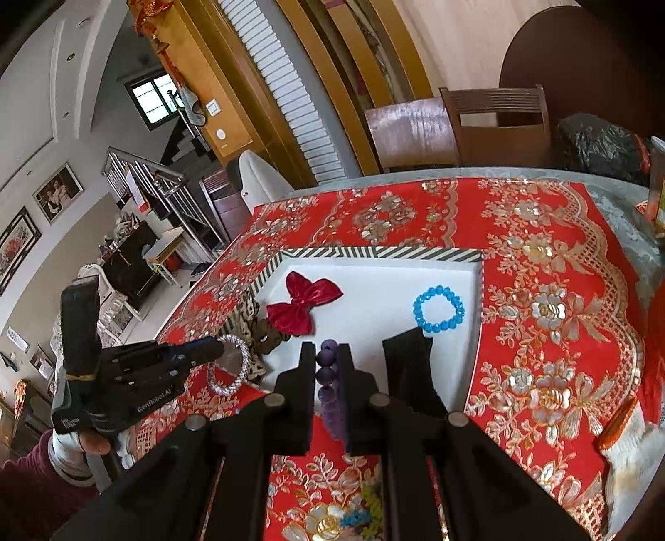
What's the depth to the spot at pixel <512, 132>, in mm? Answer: around 550 millimeters
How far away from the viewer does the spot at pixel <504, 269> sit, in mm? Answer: around 267 millimeters
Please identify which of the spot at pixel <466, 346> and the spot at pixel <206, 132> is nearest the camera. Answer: the spot at pixel <466, 346>
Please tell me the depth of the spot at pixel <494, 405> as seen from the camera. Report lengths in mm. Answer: around 174 millimeters
